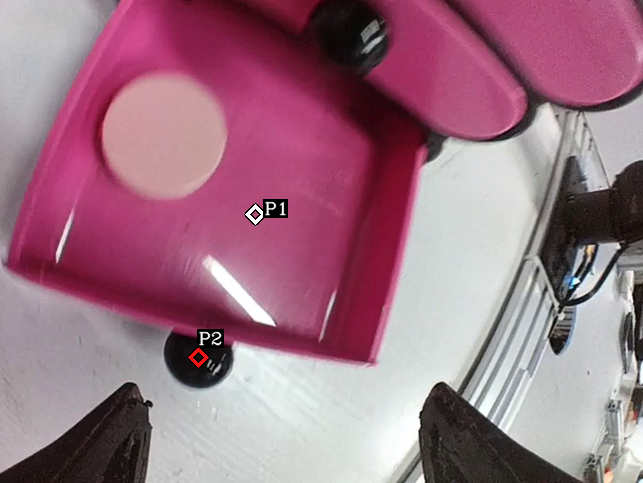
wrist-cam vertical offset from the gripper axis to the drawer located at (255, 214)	Up by 0.010 m.
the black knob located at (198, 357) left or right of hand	Left.
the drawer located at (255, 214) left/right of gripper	Left.
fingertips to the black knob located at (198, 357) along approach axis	0.039 m.
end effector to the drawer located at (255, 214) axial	0.107 m.
